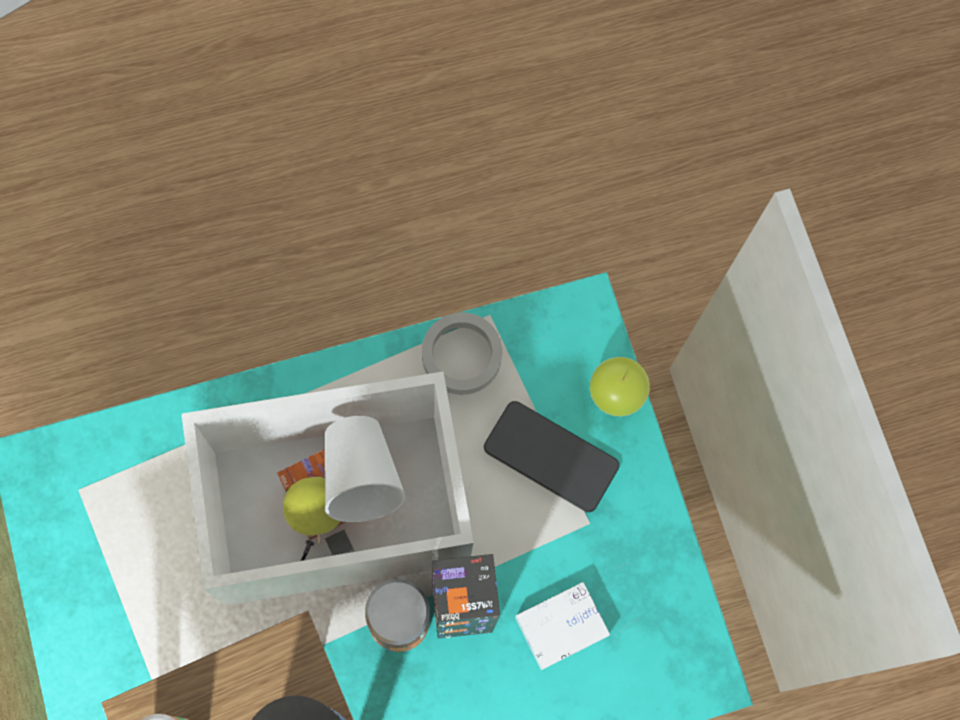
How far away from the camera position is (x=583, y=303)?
185.1cm

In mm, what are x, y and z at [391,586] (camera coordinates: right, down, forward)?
(-101, 258, 1632)

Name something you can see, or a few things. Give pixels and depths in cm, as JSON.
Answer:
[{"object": "cup", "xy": [359, 466], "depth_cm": 158.3}, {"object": "box", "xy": [562, 625], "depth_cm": 171.0}]

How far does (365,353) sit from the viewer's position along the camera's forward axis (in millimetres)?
1822

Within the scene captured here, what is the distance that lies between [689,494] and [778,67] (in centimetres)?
85.9

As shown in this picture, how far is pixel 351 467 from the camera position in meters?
1.58

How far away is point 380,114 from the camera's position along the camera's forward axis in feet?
8.86

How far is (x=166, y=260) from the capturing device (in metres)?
2.60

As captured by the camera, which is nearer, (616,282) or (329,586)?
(329,586)

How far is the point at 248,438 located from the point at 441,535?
26.4 centimetres

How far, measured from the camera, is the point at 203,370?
2551 millimetres

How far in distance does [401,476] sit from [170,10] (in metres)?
1.36

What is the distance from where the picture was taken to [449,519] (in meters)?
1.76

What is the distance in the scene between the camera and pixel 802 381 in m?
1.88

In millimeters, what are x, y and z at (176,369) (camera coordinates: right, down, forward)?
(-541, 17, 2550)

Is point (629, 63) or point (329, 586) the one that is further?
point (629, 63)

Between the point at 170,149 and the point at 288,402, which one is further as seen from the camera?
the point at 170,149

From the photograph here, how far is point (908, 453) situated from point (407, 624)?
49.84 inches
